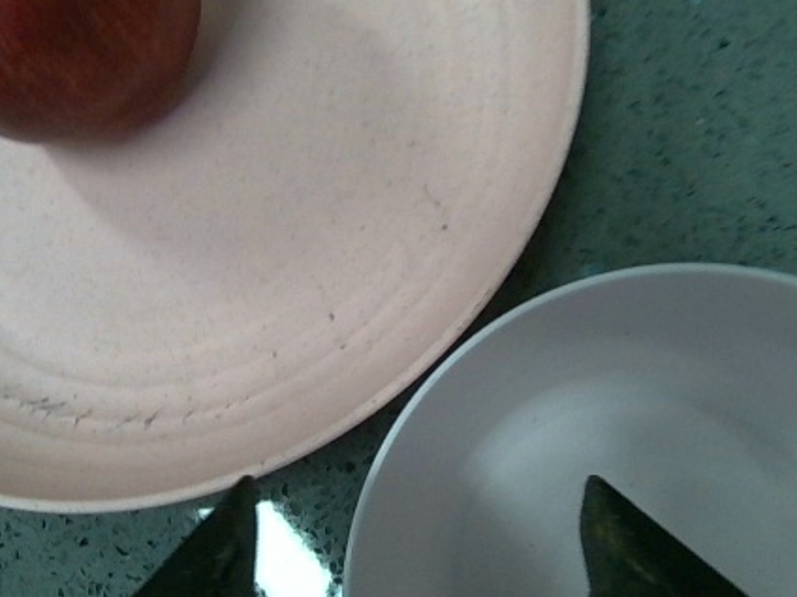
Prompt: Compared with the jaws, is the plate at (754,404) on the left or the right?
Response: right

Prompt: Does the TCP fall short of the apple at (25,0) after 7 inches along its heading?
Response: No

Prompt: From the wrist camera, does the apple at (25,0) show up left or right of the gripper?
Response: left

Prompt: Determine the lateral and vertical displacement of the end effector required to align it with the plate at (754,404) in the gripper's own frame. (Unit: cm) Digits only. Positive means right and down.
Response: (7.7, 2.1)

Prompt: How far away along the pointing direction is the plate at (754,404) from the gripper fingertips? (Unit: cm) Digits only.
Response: 5.0

